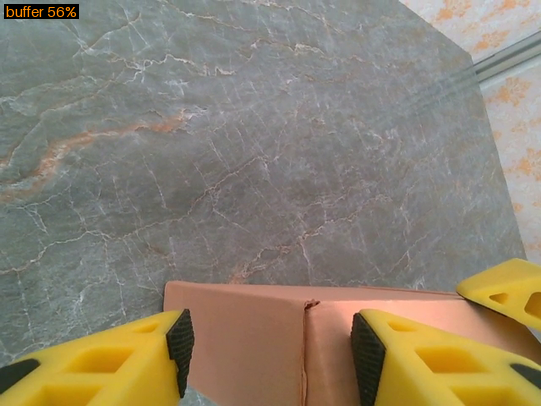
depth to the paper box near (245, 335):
11 centimeters.
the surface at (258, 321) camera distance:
11 centimeters.
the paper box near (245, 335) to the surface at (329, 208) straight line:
17 centimeters.
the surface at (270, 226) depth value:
22 centimeters.
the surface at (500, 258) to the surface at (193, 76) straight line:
48 centimeters.
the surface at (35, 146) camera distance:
15 centimeters.
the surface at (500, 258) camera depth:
47 centimeters.
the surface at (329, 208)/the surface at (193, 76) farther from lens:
The surface at (329, 208).
